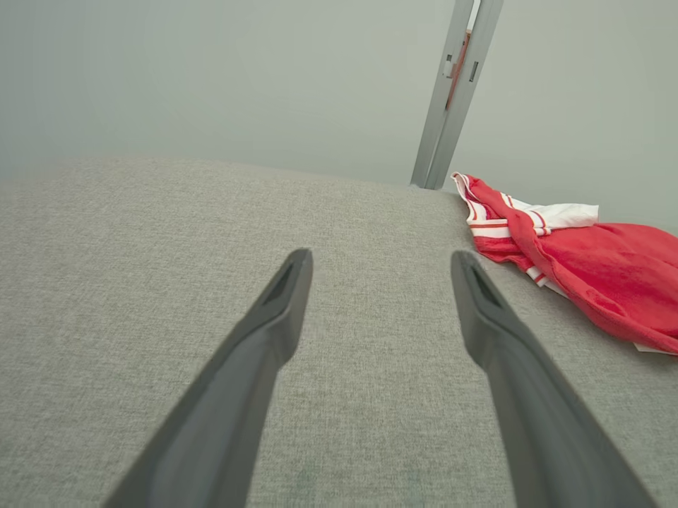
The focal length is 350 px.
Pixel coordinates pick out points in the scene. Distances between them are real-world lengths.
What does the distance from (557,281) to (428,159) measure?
51.3 centimetres

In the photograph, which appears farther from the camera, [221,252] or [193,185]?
[193,185]

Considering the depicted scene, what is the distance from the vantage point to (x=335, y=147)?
2.327ft

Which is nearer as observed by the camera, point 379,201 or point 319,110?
point 379,201

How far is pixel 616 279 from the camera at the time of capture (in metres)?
0.24

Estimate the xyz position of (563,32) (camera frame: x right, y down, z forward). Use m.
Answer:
(0.401, -0.399, 0.558)

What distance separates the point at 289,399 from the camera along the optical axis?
18.7cm

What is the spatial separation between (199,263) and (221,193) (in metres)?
0.11

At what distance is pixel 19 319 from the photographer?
0.692 ft

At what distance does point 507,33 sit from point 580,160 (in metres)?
0.32

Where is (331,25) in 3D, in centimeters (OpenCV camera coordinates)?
(-1.3, -39.6, 58.1)

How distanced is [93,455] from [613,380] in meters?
0.30

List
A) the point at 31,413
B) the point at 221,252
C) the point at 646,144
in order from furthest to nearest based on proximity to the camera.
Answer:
the point at 646,144 > the point at 221,252 > the point at 31,413

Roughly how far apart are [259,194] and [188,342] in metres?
0.19

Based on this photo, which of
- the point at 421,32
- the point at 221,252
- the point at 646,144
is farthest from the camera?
the point at 646,144

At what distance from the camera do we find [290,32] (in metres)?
0.59

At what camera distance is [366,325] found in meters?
0.23

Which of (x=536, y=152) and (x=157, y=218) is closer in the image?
(x=157, y=218)

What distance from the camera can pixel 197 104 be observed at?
671 mm

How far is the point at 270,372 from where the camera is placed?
7.9 centimetres

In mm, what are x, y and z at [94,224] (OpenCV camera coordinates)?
(-196, -24, 289)

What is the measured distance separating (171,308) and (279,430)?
0.10m

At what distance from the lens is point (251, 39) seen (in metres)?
0.60
